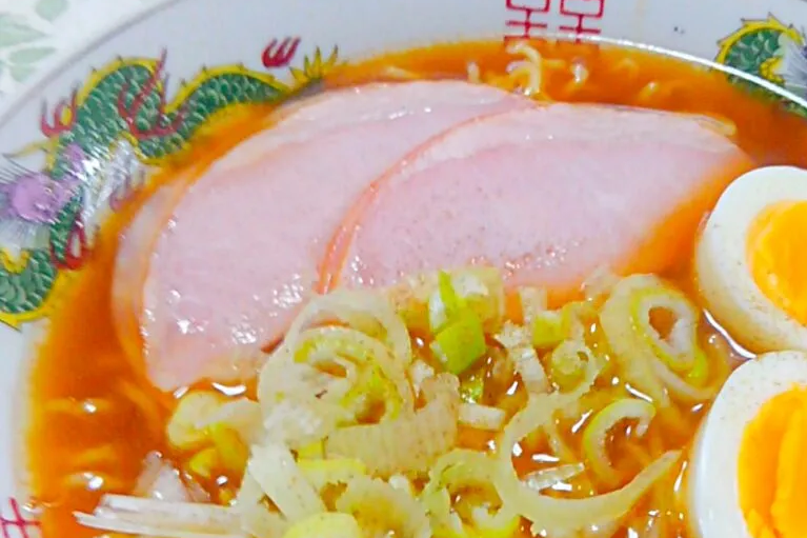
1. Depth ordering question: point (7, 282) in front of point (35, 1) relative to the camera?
Yes
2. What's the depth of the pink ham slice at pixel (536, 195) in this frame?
About 302 mm
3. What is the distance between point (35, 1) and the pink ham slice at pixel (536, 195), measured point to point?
About 133 mm
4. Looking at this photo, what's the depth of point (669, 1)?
About 322 mm
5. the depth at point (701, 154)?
About 310 mm
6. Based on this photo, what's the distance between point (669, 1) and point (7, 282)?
About 153 mm
